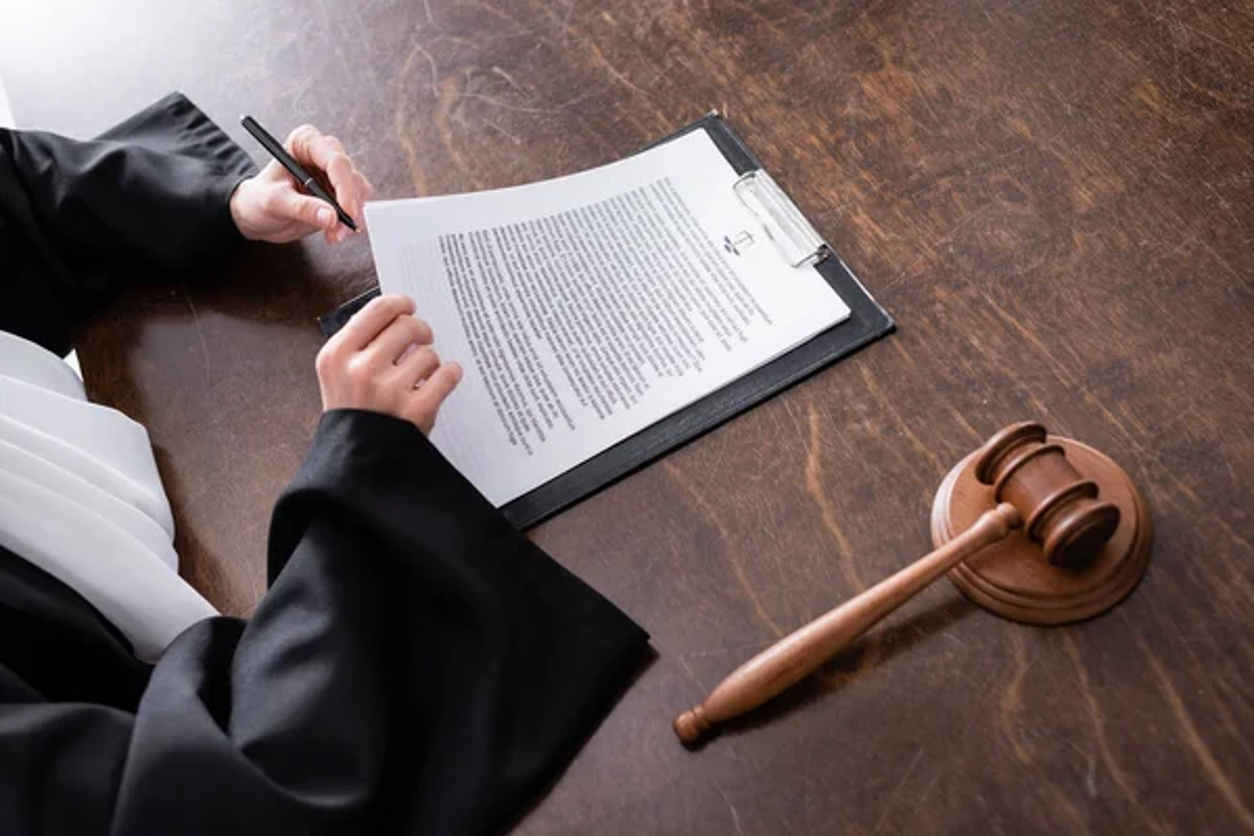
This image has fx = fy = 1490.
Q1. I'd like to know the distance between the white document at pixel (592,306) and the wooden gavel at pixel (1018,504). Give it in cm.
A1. 34.0 centimetres.

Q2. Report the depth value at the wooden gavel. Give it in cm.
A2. 89.0 centimetres.

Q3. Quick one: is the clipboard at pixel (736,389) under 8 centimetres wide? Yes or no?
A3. No.

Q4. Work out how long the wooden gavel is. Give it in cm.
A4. 28.3 centimetres.

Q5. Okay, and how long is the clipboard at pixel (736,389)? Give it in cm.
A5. 28.6 centimetres.

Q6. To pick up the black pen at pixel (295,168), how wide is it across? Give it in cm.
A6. 0.9 centimetres.

